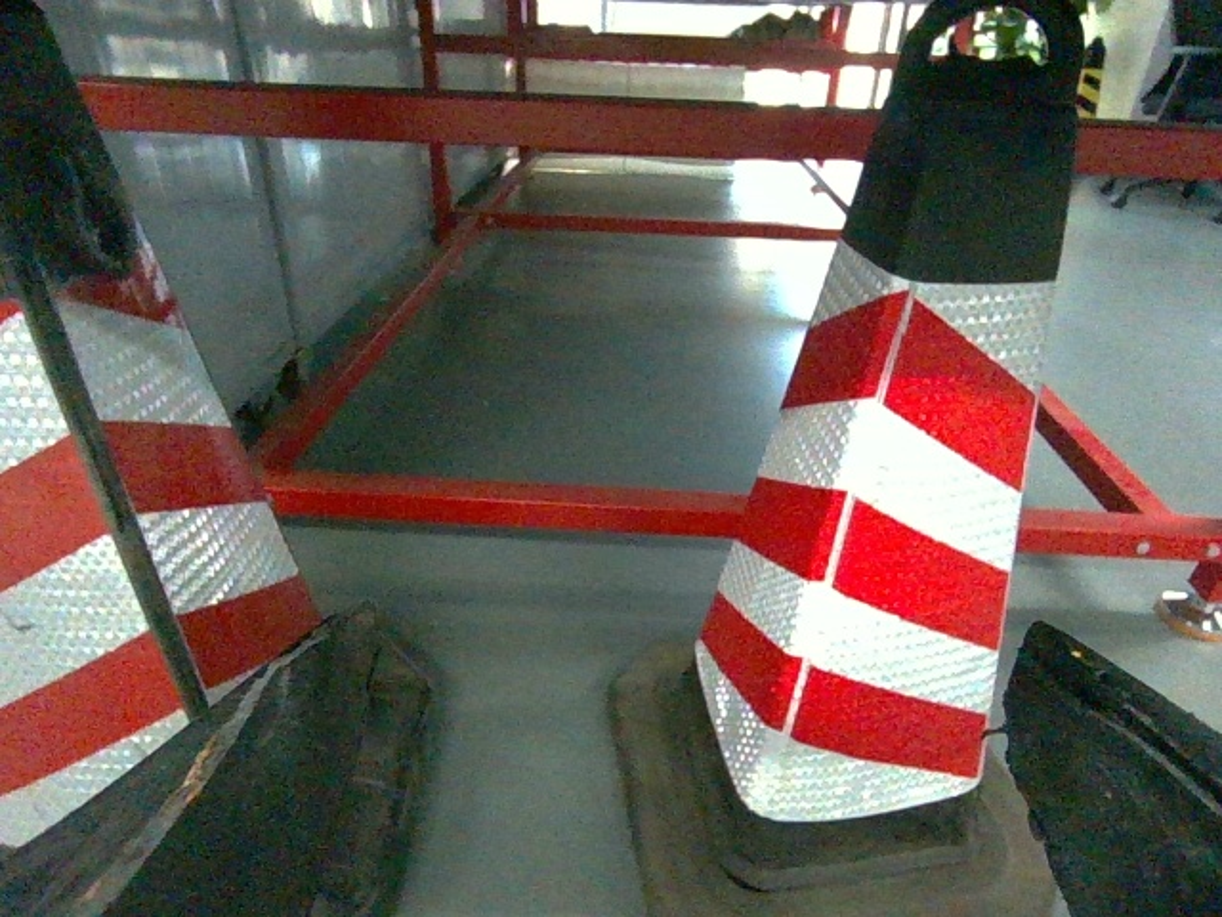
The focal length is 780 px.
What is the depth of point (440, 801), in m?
0.704
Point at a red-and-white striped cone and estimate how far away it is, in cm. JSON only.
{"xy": [846, 650], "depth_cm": 53.1}
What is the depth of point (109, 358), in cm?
42.3
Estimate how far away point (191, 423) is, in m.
0.489
